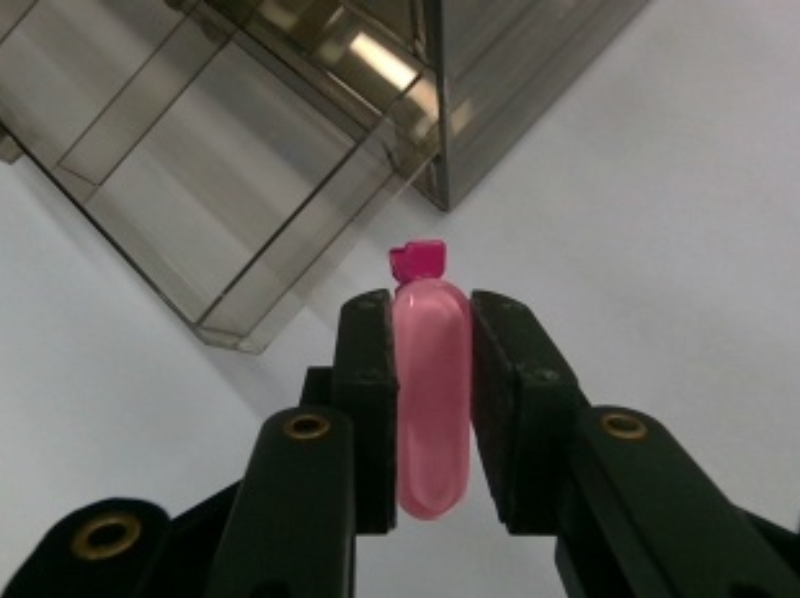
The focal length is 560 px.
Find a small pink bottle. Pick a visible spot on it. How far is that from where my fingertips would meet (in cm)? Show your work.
Where the fingertips would meet: at (430, 341), depth ≈ 11.2 cm
Small pink bottle: at (429, 308), depth ≈ 9.4 cm
Forward = object depth − fingertip depth = 9.4 − 11.2 = -1.8 cm
Right of the fingertips ≈ -0.2 cm
Down from the fingertips ≈ -0.7 cm
Distance = √(forward² + right² + down²) = √((-1.8)² + (-0.2)² + (-0.7)²) = 1.9 cm
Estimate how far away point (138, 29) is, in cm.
23.0
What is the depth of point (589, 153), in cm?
19.0
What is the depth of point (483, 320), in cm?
9.1
